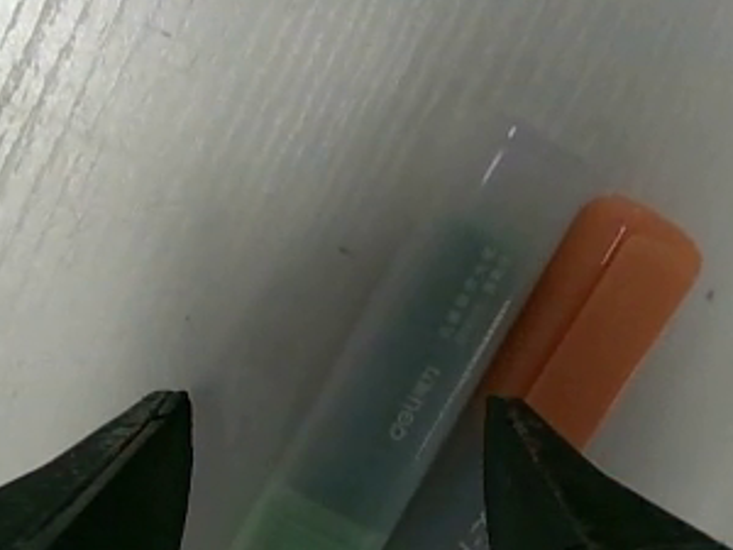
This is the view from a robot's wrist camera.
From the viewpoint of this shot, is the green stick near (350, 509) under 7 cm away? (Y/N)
N
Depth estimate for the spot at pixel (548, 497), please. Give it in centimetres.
10.0 cm
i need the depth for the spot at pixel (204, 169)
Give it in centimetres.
16.3 cm
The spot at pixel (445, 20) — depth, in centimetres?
16.3 cm
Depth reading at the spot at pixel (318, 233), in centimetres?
16.7 cm
